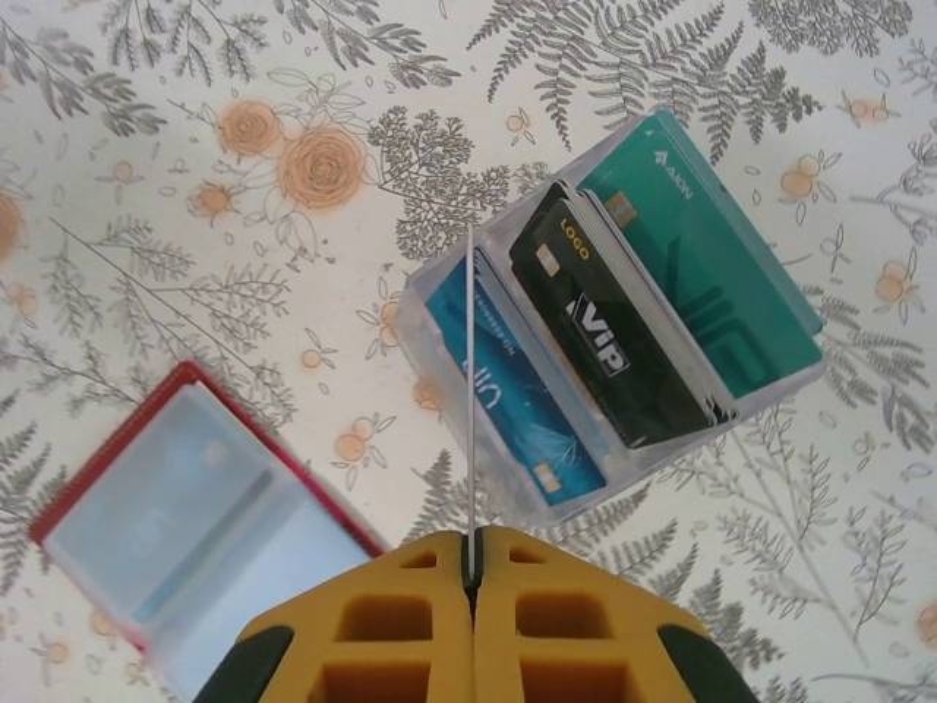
What forward advance puts the fingertips level with the thin blue credit card at (538, 435) (cm)? Just the number. 10.4
Tell me the sideways offset of the thin blue credit card at (538, 435) relative to the end effector. (Unit: cm) Just the number. Positive means right. +2.4
